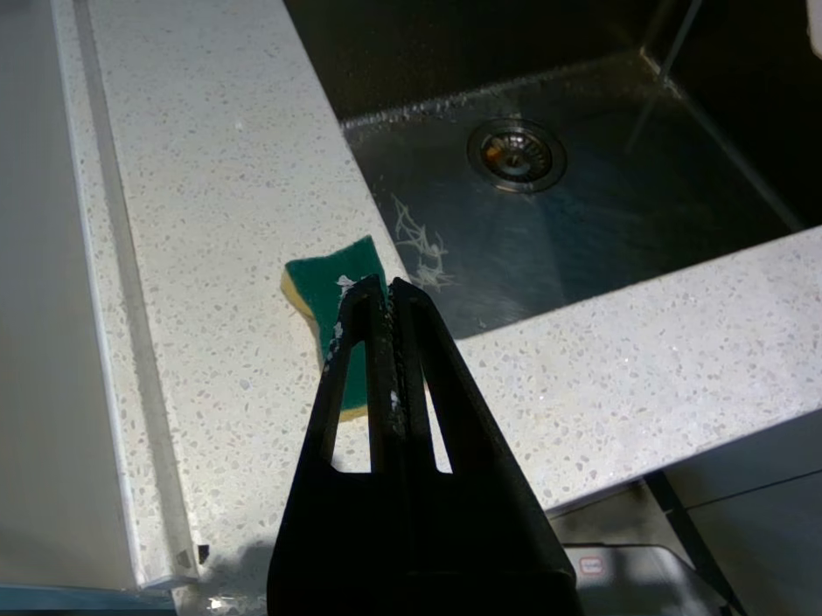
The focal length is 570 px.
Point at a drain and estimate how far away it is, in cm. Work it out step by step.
Pixel: (517, 155)
Endpoints: (469, 155), (565, 155)
Size in the image = 565 - 469 = 96 px
Real size ≈ 11.0 cm
Distance = focal length × real size / size in the image = 570 × 11.0 / 96 = 65.3 cm
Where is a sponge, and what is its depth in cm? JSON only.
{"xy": [319, 278], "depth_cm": 31.2}
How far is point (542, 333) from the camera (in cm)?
31.3
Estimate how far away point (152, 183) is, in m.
0.370
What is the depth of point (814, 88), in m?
0.542
